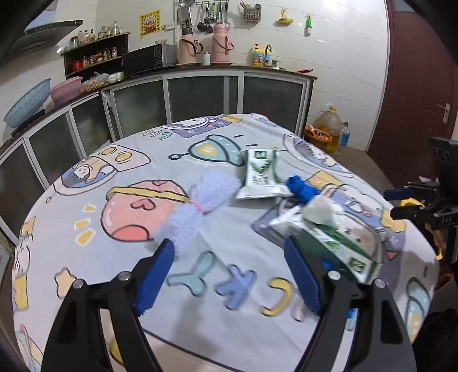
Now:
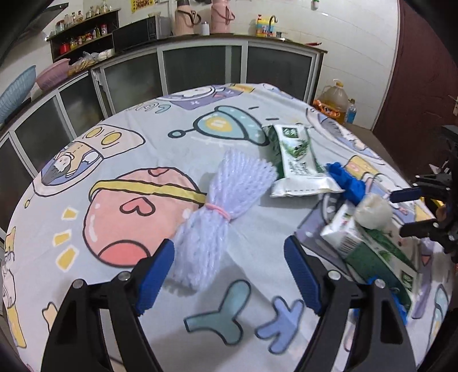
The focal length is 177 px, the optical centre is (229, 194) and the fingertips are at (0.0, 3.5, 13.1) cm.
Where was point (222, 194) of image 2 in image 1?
[199, 194]
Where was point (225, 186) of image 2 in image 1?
[202, 190]
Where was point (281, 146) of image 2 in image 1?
[249, 165]
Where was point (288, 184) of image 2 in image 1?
[248, 190]
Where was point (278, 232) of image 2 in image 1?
[239, 223]
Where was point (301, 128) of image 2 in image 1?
[270, 151]
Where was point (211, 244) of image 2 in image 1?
[189, 227]
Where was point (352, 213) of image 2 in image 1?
[301, 211]
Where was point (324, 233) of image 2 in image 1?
[272, 223]
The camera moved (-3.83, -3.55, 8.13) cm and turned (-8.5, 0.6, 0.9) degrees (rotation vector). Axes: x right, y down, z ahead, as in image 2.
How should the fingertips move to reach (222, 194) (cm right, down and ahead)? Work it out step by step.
Match in image 1: (199, 194)
Lens distortion: small
Without the rotation = (199, 194) rotated by (8.5, -0.6, -0.9) degrees = (197, 168)
Parallax in y = 168 - 194 = -26 px
Pixels from centre = 168 - 194 = -26 px
Depth = (focal length · move down - pixels from centre · move ahead) / parallax = (177 · (-3.55) - (-26) · 8.13) / (-26) = (-628.35 - (-211.38)) / (-26) = -416.97 / (-26) = 16.0 cm
Right of the camera = (x - centre x) · depth / focal length = (222 - 229) · 16.0 / 177 = -0.6 cm
Down from the camera = (y - centre y) · depth / focal length = (194 - 194) · 16.0 / 177 = 0.0 cm
From the fingertips = (right, down, depth) - fingertips = (-0.6, 0.0, 16.0) - (0.0, 3.5, 13.1) = (-0.6, -3.5, 2.9) cm
Is that point where the fingertips would close? no
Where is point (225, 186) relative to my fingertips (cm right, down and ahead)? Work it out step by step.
Match in image 1: (202, 190)
Lens distortion: small
Without the rotation = (202, 190) rotated by (8.5, -0.6, -0.9) degrees = (199, 164)
Parallax in x = 199 - 225 = -26 px
Pixels from centre = 199 - 229 = -30 px
Depth = (focal length · move right - pixels from centre · move ahead) / parallax = (177 · (-3.83) - (-30) · 8.13) / (-26) = (-677.91 - (-243.9)) / (-26) = -434.01 / (-26) = 16.7 cm
Right of the camera = (x - centre x) · depth / focal length = (225 - 229) · 16.7 / 177 = -0.4 cm
Down from the camera = (y - centre y) · depth / focal length = (186 - 194) · 16.7 / 177 = -0.8 cm
From the fingertips = (right, down, depth) - fingertips = (-0.4, -0.8, 16.7) - (0.0, 3.5, 13.1) = (-0.4, -4.3, 3.6) cm
Is that point where the fingertips would close? no
